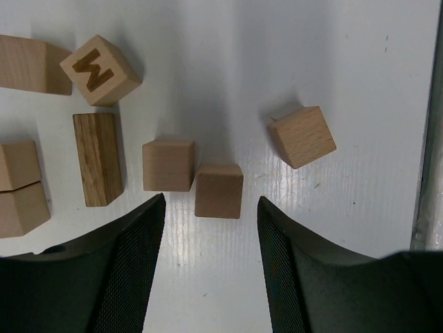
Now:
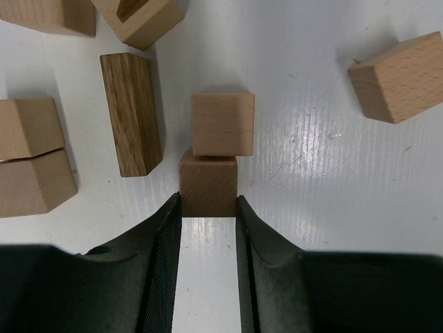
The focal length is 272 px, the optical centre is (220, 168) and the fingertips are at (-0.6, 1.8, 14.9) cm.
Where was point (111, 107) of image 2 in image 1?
[79, 153]
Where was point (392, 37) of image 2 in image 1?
[298, 103]
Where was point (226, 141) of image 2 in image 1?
[168, 180]
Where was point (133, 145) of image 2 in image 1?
[97, 182]
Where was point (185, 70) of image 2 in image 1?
[142, 122]
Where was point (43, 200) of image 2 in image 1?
[20, 225]
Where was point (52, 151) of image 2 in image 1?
[31, 184]
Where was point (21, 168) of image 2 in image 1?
[3, 198]
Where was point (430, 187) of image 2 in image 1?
[336, 215]
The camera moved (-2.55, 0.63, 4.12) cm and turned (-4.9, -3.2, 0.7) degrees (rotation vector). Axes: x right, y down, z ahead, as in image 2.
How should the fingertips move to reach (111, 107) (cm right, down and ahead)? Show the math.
Same point in image 1: (79, 153)
Lens distortion: small
Without the rotation = (79, 153) rotated by (4.9, 3.2, -0.7) degrees = (96, 132)
Parallax in y = 132 - 107 = 25 px
Pixels from centre = 132 - 168 = -36 px
Depth = (focal length * move down - pixels from centre * move ahead) / parallax = (272 * 0.63 - (-36) * 4.12) / 25 = (171.36 - (-148.32)) / 25 = 319.68 / 25 = 12.8 cm
Right of the camera = (x - centre x) * depth / focal length = (111 - 220) * 12.8 / 272 = -5.1 cm
Down from the camera = (y - centre y) * depth / focal length = (107 - 168) * 12.8 / 272 = -2.9 cm
Offset = (right, down, depth) - fingertips = (-5.1, -2.9, 12.8) - (-0.6, 1.8, 14.9) = (-4.5, -4.7, -2.1) cm
Would the fingertips close on that exact spot? no
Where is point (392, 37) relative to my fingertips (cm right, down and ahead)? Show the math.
Same point in image 1: (298, 103)
Lens distortion: small
Without the rotation = (298, 103) rotated by (4.9, 3.2, -0.7) degrees = (316, 75)
Parallax in x = 316 - 392 = -76 px
Pixels from centre = 316 - 220 = 96 px
Depth = (focal length * move right - pixels from centre * move ahead) / parallax = (272 * (-2.55) - 96 * 4.12) / (-76) = (-693.6 - 395.52) / (-76) = -1089.12 / (-76) = 14.3 cm
Right of the camera ~ 9.2 cm
Down from the camera ~ -7.0 cm
Offset = (right, down, depth) - fingertips = (9.2, -7.0, 14.3) - (-0.6, 1.8, 14.9) = (9.8, -8.8, -0.6) cm
Would the fingertips close on that exact spot? no
